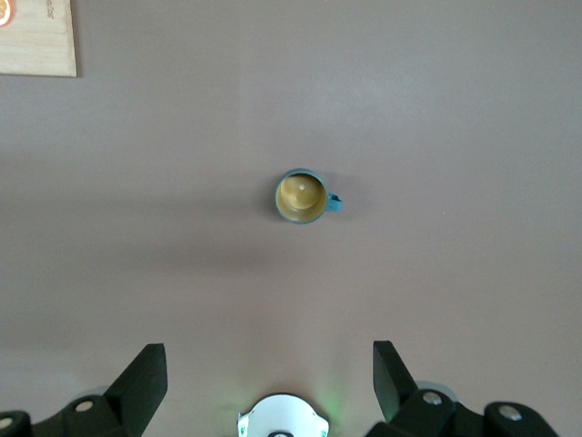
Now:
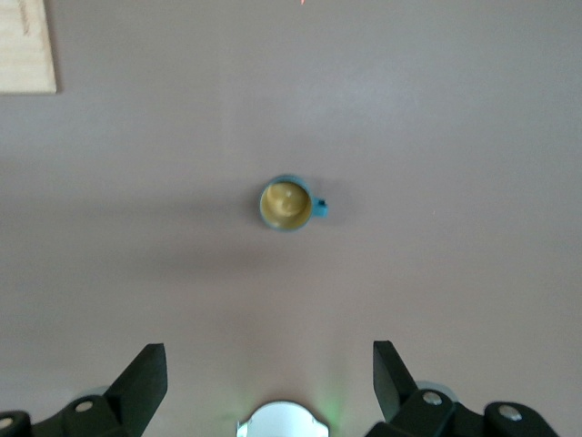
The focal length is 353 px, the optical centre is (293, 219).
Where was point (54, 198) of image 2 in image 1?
[67, 181]
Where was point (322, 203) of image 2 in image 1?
[335, 198]
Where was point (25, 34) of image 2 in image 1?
[49, 16]
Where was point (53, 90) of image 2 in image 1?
[73, 74]
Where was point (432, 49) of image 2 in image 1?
[451, 52]
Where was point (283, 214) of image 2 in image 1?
[297, 207]
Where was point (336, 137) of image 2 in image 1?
[351, 134]
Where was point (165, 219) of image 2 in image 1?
[177, 208]
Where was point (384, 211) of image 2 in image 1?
[395, 209]
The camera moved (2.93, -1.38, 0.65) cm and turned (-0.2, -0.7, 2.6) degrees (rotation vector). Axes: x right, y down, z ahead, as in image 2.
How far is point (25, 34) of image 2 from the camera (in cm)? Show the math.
Match in image 1: (49, 16)
Lens distortion: small
Corrected for the turn = (49, 16) rotated by (0.2, 0.7, -2.6) degrees = (46, 27)
Shift in x = 46 - 25 = 21 px
Pixels from centre = 46 - 293 = -247 px
Depth = (focal length · move right - pixels from centre · move ahead) / shift = (353 · 2.93 - (-247) · 0.65) / 21 = (1034.29 - (-160.55)) / 21 = 1194.84 / 21 = 56.9 cm
